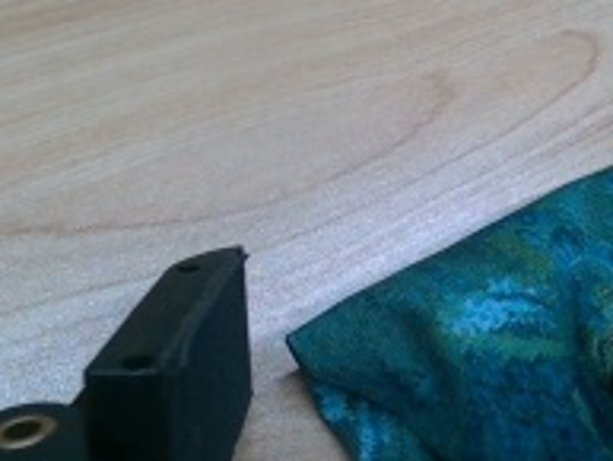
how far away is the spot at <586, 421> from the camera in this shot
Measure in centimeters.
about 9.1 cm
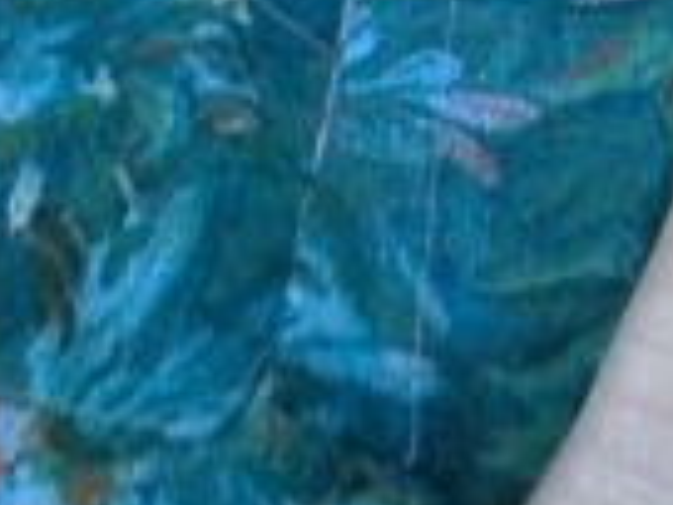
how far away is the spot at <611, 443> from the camera in this shot
Measure in centimeters.
about 16.4 cm
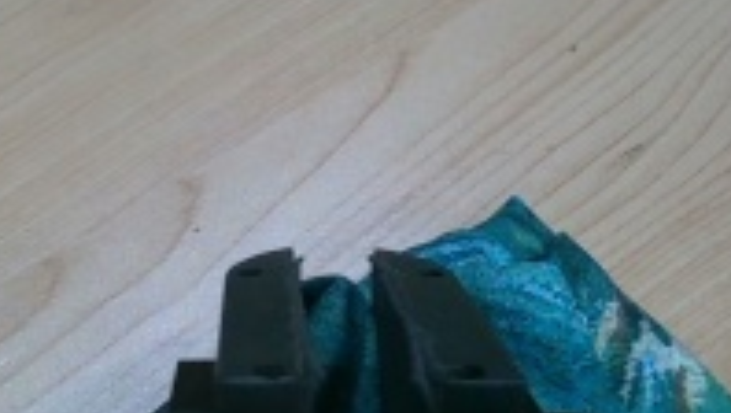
how far away is the spot at <622, 31> from the camera in this shot
Measure in centimeters.
about 22.0 cm
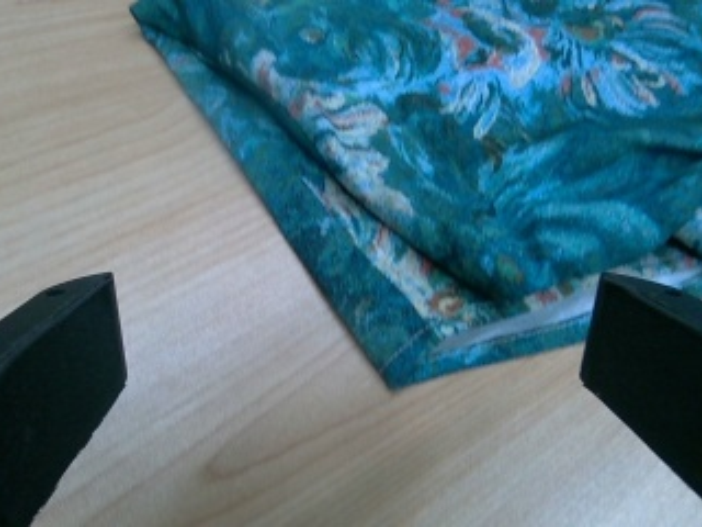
how far away is the spot at <395, 400> from the camera in this shot
Measure in centimeters.
about 13.6 cm
